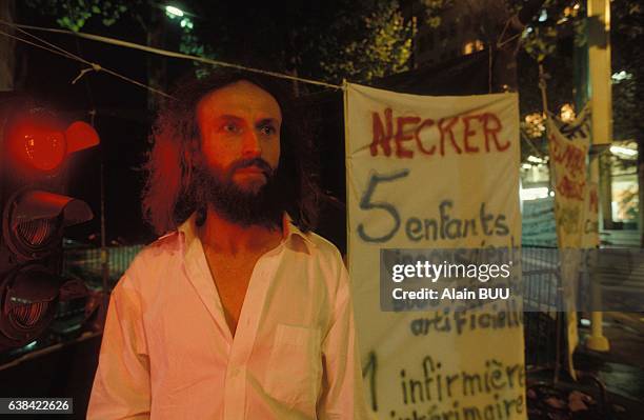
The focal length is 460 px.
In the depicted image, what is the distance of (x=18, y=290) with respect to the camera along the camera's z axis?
2047 mm

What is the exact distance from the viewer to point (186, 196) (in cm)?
229

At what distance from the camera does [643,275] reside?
496 inches

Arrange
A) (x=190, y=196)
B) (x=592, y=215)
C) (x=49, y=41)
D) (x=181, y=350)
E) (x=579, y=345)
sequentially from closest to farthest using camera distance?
(x=181, y=350), (x=190, y=196), (x=49, y=41), (x=592, y=215), (x=579, y=345)

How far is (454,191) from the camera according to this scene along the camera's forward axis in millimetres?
3232

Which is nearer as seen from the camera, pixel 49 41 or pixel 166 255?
pixel 166 255

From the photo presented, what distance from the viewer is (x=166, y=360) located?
72.1 inches

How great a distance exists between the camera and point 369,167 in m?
3.06

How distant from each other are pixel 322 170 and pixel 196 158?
1.40 m

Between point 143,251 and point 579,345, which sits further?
point 579,345

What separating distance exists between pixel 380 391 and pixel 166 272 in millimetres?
1735

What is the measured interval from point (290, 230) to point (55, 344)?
5.68 metres

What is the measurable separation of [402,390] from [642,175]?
20125 millimetres

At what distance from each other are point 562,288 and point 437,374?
7.58 feet

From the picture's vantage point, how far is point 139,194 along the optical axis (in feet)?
12.9

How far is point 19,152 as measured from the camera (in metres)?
2.04

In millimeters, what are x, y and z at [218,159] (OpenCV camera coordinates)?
(-449, -219, 2008)

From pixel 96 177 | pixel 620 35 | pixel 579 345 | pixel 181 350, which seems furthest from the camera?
pixel 620 35

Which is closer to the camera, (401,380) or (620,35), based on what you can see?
(401,380)

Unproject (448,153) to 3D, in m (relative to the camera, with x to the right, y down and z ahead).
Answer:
(0.89, -0.40, 3.24)

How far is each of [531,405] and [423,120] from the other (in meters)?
3.00

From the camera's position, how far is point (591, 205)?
5.32 m

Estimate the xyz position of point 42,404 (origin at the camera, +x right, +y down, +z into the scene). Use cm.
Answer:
(-200, 139, 332)
